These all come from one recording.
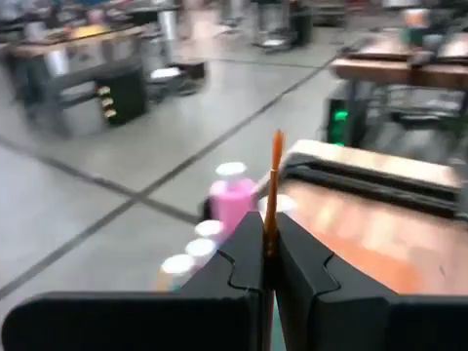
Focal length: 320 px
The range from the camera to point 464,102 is 2.19 m.
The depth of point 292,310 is 0.07 m.
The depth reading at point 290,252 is 0.08 m.
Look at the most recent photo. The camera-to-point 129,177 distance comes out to 2.34 m.
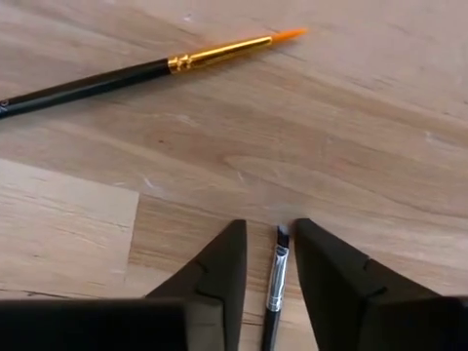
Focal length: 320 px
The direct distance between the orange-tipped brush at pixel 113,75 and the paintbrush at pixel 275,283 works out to 0.08 m.
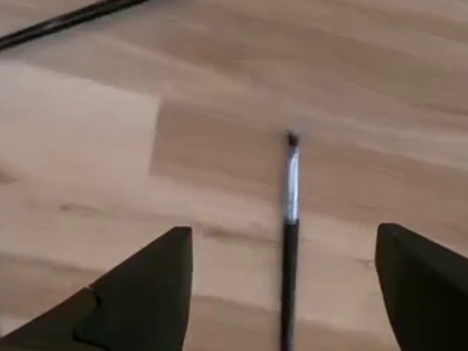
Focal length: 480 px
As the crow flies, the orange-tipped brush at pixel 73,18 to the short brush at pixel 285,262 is 0.12 m.
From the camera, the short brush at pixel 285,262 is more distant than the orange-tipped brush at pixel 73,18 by 0.04 m.
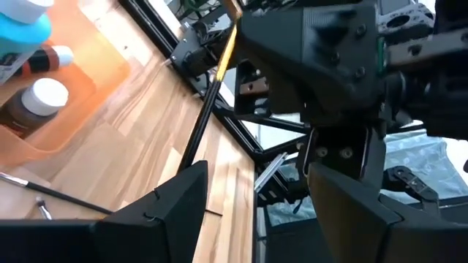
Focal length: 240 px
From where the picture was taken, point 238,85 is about 0.23 m away.
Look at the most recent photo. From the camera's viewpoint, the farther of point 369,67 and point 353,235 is point 369,67.
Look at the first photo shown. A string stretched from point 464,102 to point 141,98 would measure 2.81 m.
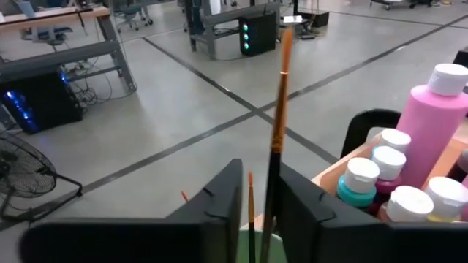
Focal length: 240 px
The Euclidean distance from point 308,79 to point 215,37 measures 1.34 m.
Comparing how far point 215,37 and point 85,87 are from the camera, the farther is point 215,37.
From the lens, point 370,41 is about 3.16 m away.
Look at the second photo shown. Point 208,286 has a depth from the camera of 0.06 m.
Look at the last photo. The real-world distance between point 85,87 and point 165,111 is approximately 0.98 m.
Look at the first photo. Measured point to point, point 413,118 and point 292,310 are 2.57 m apart.
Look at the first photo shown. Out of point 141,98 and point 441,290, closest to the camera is point 441,290.
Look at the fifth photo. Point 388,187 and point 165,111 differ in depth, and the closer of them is point 388,187.
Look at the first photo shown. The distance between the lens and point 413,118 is 2.25 m.
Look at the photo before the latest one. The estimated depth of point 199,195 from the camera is 0.09 m.
